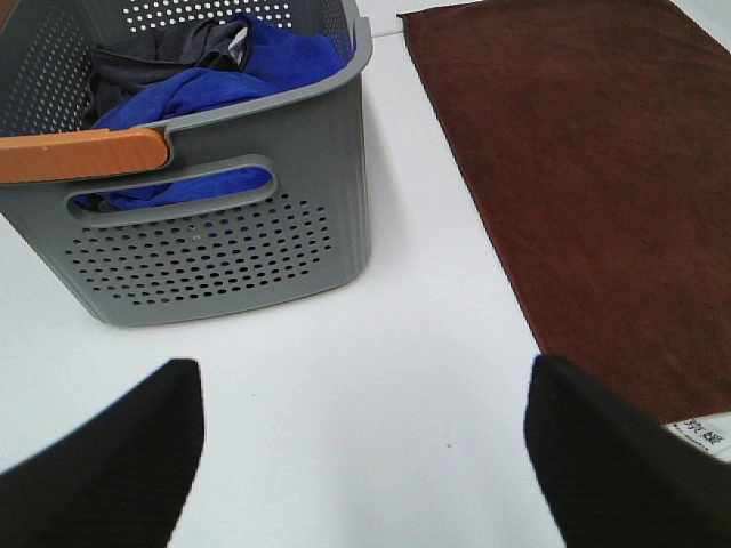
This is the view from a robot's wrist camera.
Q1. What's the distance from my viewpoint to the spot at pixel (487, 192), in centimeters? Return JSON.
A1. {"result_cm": 51.4}

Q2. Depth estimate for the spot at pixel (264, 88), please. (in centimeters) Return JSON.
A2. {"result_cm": 50.3}

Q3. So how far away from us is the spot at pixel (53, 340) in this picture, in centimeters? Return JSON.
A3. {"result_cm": 44.5}

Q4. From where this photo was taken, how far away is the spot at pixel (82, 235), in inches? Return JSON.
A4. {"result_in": 13.9}

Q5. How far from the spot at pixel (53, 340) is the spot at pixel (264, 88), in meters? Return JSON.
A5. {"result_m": 0.271}

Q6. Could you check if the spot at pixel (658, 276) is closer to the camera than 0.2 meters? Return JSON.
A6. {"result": false}

